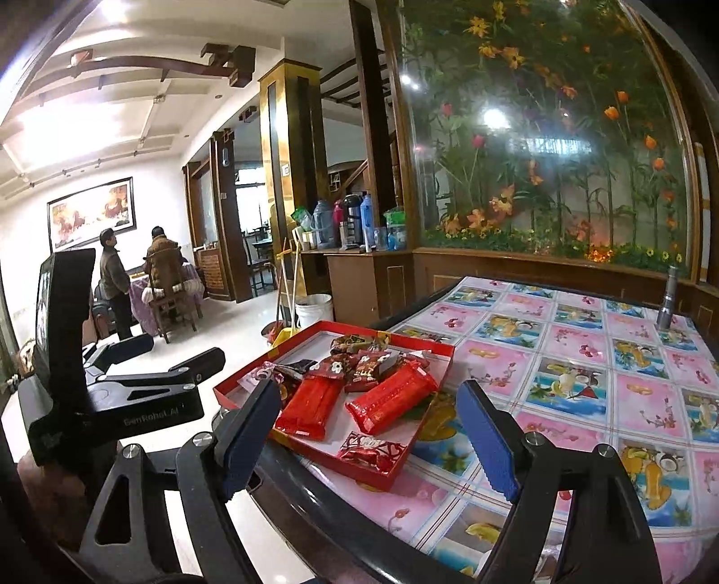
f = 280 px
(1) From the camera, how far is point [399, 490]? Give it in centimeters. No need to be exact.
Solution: 22 cm
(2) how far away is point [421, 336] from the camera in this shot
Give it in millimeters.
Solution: 530 mm
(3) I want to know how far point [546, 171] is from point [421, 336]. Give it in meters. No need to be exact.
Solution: 1.28 m
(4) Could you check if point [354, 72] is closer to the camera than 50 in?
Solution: no
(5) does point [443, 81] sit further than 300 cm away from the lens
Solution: no
